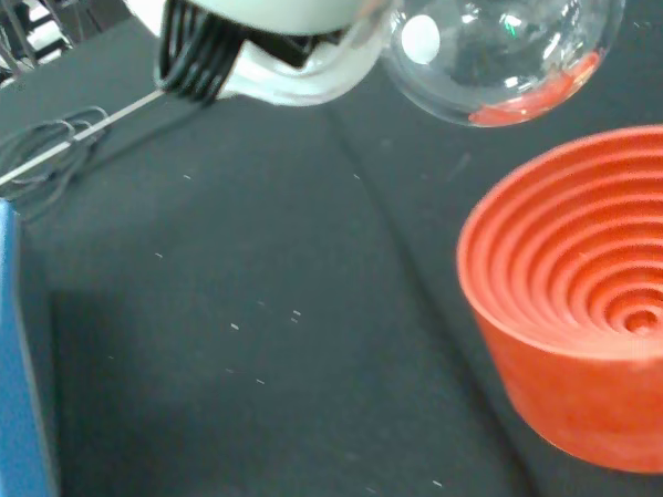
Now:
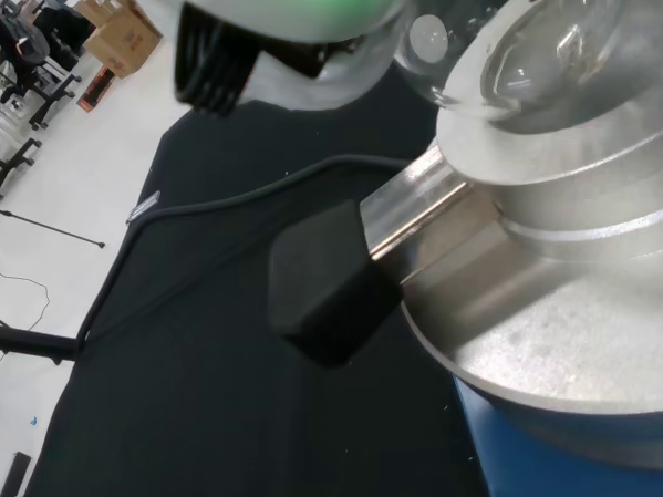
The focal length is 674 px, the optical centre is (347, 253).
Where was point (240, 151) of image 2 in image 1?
out of view
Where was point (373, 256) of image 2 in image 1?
out of view
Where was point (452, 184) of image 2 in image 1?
out of view
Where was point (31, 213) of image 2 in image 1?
out of view
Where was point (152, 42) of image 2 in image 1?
out of view
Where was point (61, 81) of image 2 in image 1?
out of view
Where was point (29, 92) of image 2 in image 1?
out of view
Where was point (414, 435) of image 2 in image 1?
out of view
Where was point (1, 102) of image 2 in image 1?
out of view
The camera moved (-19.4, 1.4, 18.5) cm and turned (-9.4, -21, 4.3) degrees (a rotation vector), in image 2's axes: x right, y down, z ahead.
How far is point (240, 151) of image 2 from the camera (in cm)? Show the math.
Same point in image 1: out of view, so can't triangulate
Estimated depth: about 61.1 cm
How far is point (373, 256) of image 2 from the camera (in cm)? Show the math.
Same point in image 1: out of view, so can't triangulate
Estimated depth: about 16.3 cm
